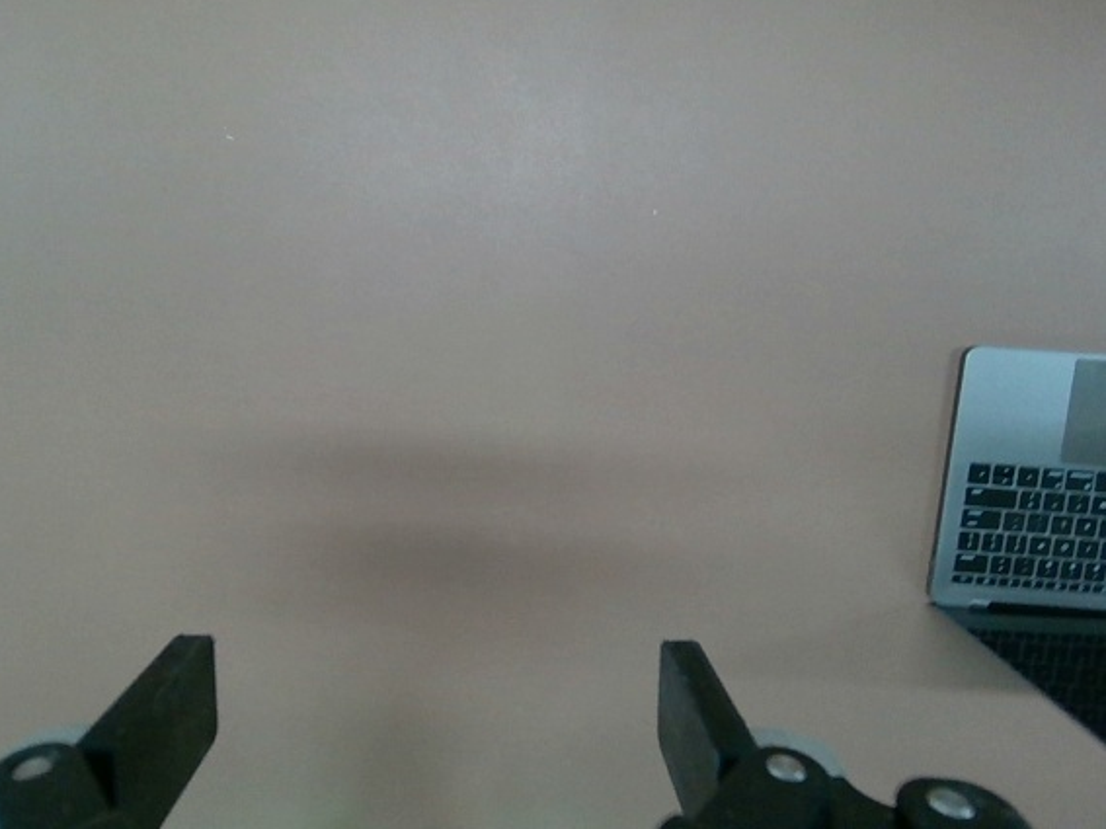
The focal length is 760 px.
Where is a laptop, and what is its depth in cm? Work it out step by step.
Location: (1017, 574)
Opposite edges: (1017, 350), (1017, 670)
Size in pixels = 670 - 350 = 320 px
Actual size: about 23.6 cm
Depth = focal length * actual size / size in pixels = 760 * 23.6 / 320 = 56.0 cm
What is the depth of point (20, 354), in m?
0.60
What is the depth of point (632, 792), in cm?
63.3
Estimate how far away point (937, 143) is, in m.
0.56
